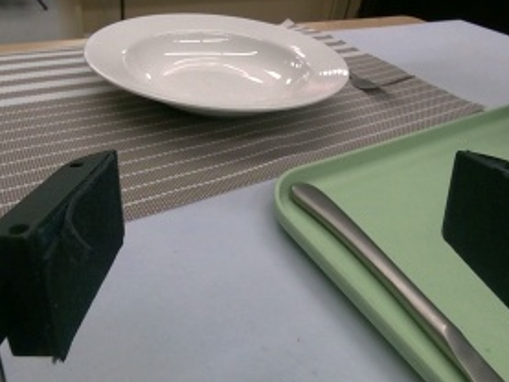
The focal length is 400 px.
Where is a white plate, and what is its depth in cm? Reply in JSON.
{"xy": [225, 67], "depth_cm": 37.3}
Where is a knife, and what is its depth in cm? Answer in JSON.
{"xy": [309, 197], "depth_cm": 22.0}
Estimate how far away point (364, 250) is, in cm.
19.3
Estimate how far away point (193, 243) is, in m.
0.20
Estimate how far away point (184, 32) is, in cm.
38.0
